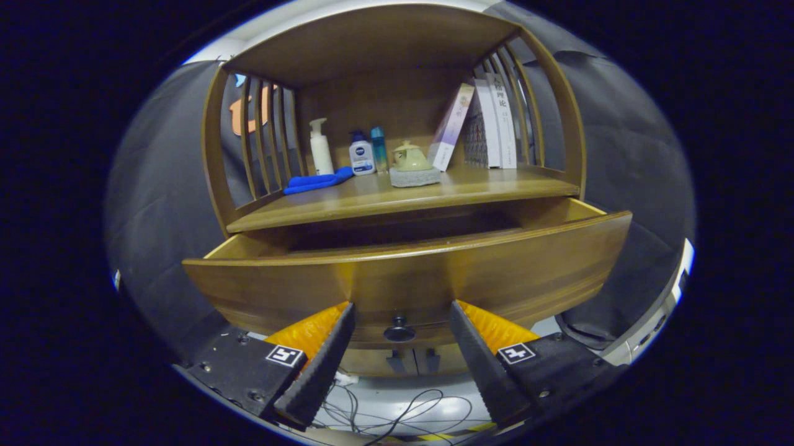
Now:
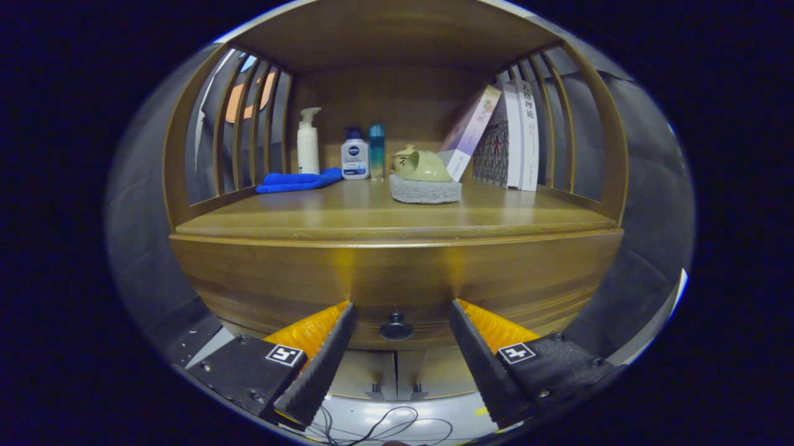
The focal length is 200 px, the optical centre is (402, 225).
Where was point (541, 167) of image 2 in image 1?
[518, 147]
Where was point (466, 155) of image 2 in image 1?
[450, 145]
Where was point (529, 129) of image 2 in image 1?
[503, 116]
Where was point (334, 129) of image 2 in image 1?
[340, 135]
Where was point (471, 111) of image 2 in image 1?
[451, 108]
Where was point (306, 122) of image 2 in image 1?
[316, 132]
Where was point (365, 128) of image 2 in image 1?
[367, 131]
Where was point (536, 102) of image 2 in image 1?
[507, 92]
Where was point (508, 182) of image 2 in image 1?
[490, 163]
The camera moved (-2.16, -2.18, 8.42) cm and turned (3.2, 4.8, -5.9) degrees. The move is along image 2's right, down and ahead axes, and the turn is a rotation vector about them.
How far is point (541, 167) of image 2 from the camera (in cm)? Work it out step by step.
Same point in image 1: (518, 147)
Lens distortion: too large to triangulate
Depth ≈ 29.1 cm
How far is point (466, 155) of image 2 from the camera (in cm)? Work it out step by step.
Same point in image 1: (450, 145)
Lens distortion: too large to triangulate
Depth ≈ 29.0 cm
